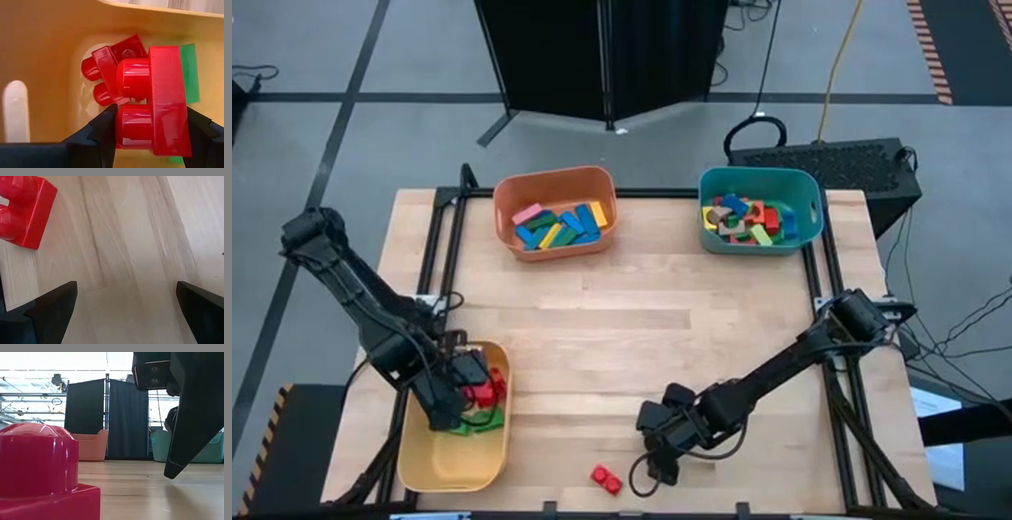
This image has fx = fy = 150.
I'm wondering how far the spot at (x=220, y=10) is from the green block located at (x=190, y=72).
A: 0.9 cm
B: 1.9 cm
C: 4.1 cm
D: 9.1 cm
D: 9.1 cm
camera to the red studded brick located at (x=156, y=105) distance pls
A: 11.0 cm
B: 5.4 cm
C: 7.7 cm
C: 7.7 cm
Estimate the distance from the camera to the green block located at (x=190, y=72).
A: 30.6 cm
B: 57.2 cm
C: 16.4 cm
C: 16.4 cm
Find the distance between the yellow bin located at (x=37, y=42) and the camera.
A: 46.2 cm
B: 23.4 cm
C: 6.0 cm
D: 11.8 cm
D: 11.8 cm
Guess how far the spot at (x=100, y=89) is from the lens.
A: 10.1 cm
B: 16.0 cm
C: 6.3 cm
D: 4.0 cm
B: 16.0 cm
